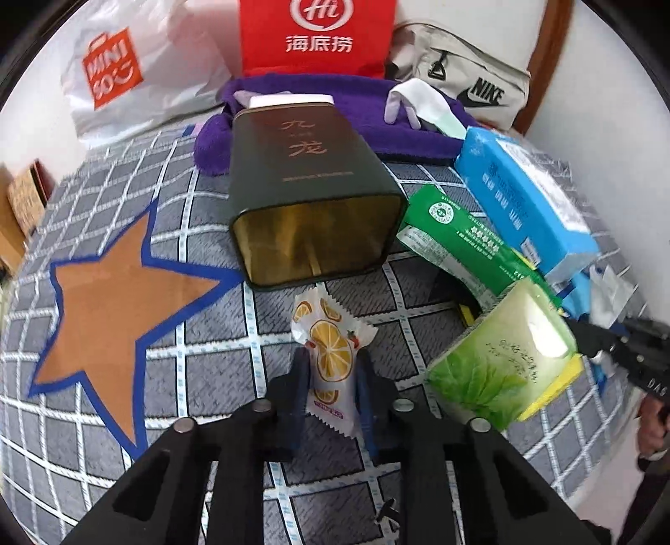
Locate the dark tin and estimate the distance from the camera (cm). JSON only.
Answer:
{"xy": [310, 189], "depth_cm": 9.8}

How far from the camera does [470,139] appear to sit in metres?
0.191

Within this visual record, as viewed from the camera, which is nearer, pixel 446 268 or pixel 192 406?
pixel 192 406

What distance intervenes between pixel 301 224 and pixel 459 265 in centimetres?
9.2

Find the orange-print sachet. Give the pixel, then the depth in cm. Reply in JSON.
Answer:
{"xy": [329, 348], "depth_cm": 10.9}

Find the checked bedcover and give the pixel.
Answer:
[104,461]

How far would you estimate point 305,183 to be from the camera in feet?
0.327

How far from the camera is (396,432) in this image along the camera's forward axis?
6.9 cm

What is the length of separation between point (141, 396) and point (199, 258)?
90 millimetres

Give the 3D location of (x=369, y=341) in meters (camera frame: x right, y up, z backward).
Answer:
(0.019, -0.025, -0.126)

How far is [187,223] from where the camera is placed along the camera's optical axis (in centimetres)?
15.4

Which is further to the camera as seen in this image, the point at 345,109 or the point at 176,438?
the point at 345,109

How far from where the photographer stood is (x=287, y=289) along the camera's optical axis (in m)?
0.144

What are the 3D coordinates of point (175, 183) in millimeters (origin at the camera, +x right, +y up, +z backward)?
(-133, 92, -178)

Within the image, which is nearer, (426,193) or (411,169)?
(426,193)

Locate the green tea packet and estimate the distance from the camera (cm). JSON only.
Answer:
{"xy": [503, 361], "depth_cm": 9.3}

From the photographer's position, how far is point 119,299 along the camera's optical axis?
0.413ft

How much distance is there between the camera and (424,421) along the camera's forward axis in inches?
2.68

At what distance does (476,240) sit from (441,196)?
0.038 meters

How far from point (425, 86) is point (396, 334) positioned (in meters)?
0.290

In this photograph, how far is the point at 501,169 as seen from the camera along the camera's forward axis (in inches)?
6.56
